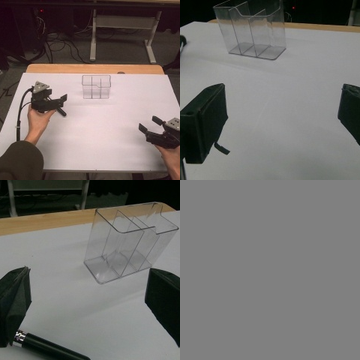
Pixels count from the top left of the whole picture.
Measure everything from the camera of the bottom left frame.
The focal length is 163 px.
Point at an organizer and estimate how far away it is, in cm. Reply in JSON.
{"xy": [130, 239], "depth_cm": 21.1}
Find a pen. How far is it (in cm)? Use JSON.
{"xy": [52, 350], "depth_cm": 17.6}
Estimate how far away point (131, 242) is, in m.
0.217
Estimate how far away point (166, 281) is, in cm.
8.2
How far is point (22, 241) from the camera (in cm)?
31.7
